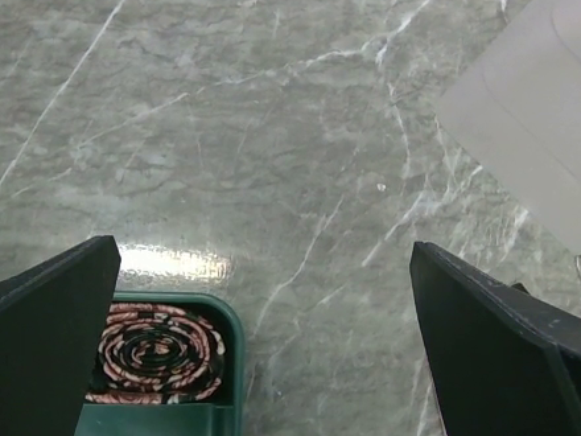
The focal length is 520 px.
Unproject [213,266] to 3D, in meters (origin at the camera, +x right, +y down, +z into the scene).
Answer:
(-0.059, 0.036, 0.394)

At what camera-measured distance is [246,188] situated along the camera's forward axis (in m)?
0.408

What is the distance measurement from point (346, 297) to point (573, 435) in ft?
1.120

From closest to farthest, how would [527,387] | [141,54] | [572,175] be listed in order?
[527,387]
[572,175]
[141,54]

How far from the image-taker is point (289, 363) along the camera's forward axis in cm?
39.3

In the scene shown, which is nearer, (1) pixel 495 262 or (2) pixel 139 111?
(2) pixel 139 111

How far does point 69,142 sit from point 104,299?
286 millimetres

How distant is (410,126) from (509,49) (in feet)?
0.374

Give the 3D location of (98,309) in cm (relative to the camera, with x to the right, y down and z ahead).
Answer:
(-5.0, 2.4, 13.5)

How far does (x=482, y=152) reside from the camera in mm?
433

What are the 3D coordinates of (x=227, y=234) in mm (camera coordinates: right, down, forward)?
(-48, 12, 399)

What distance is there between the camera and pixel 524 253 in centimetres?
44.2

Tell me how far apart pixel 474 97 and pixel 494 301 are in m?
0.330

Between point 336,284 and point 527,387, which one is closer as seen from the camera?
point 527,387

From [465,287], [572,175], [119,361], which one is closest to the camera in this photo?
[465,287]

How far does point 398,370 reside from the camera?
40.7 cm

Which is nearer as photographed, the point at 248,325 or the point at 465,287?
the point at 465,287

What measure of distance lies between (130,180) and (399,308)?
9.16 inches

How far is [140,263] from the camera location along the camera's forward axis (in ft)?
1.261

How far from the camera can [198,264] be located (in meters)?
0.392

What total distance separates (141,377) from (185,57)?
0.248 meters

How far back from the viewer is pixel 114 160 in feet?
1.289

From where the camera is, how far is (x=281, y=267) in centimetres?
40.3
